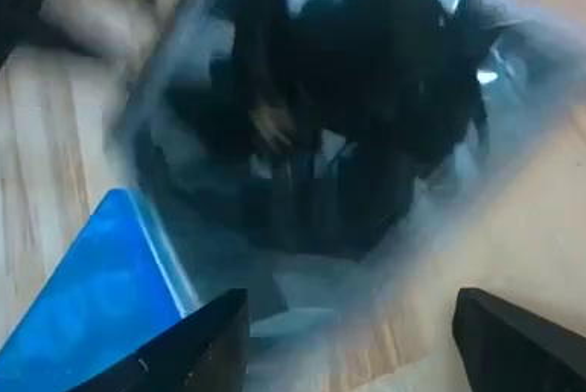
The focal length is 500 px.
hand-frame displacement to the blue case located at (78, 325) (centimetres; use signs: + is right and down and forward): [-11.1, 5.2, 8.2]
Cam-frame TCP up/down to face the blurred dark case located at (322, 127): up
camera range to the blurred dark case located at (322, 127) (centimetres): 13.5
the blurred dark case located at (322, 127) lateral position vs fingertips (centimetres; count right as positive): -1.0
